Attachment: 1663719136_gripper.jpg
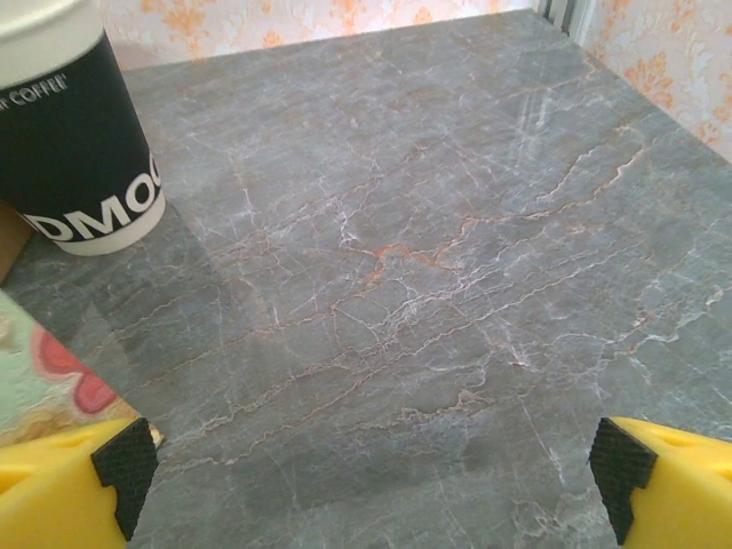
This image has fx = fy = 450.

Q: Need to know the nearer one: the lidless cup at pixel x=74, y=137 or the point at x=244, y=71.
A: The lidless cup at pixel x=74, y=137.
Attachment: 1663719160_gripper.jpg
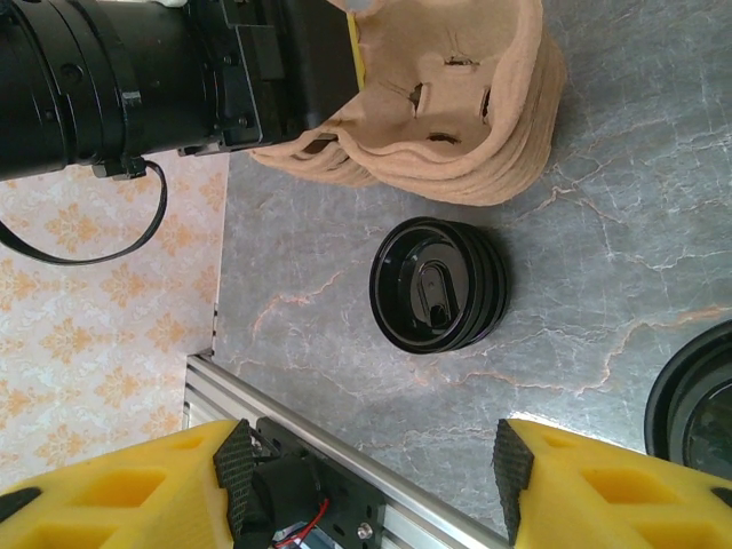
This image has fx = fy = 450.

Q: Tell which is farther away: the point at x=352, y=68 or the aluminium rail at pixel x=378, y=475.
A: The aluminium rail at pixel x=378, y=475.
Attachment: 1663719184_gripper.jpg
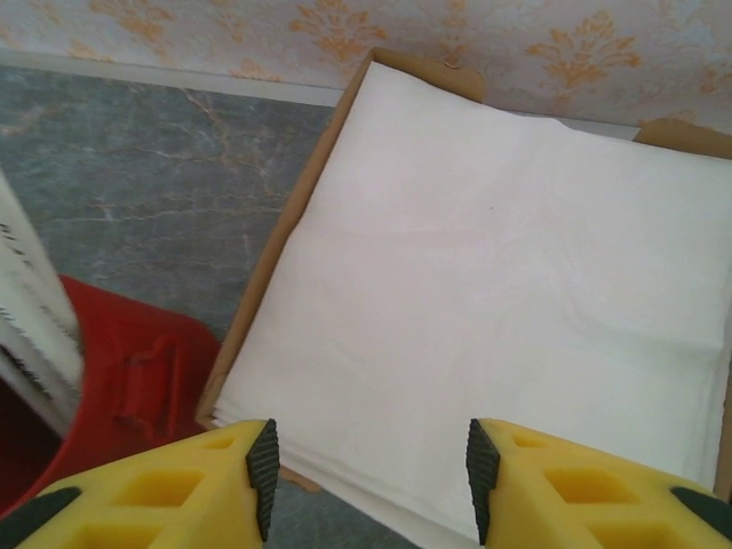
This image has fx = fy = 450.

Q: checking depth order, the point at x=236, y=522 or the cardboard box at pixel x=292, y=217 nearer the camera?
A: The point at x=236, y=522.
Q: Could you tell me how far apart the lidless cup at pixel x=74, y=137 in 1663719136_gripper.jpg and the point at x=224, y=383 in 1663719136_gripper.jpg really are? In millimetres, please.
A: 117 mm.
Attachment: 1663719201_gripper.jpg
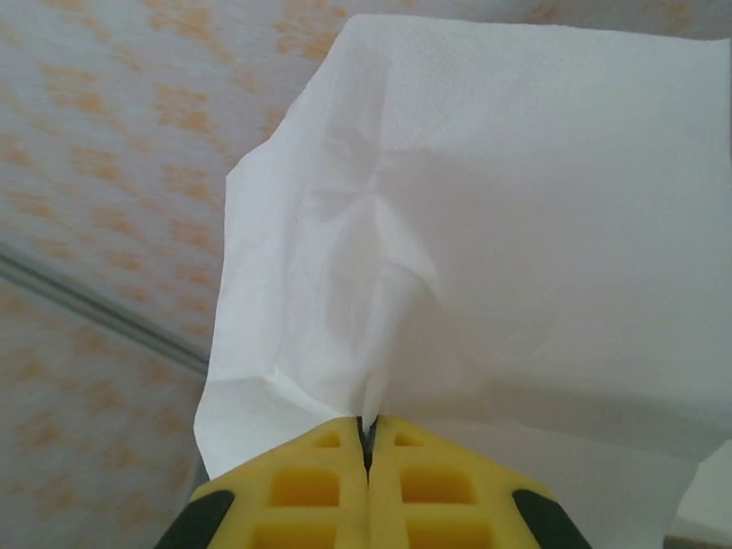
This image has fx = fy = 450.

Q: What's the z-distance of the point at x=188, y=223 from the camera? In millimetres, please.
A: 522 mm.
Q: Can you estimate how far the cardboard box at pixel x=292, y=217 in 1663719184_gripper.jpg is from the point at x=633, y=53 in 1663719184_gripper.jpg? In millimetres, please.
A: 201 mm.
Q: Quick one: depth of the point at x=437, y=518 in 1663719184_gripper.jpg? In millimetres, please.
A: 187 mm.
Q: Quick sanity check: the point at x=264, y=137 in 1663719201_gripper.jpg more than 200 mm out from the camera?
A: Yes.
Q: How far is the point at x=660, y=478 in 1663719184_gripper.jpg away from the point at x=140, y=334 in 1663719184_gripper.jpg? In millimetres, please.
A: 178 mm.
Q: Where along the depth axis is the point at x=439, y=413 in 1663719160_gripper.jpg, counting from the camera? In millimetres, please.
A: 352 mm.
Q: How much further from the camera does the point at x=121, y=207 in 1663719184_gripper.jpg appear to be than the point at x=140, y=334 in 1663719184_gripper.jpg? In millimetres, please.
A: 117 mm.
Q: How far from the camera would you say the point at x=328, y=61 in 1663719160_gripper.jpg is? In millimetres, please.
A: 203 mm.
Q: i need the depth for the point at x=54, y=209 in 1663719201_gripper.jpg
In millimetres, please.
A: 535 mm.
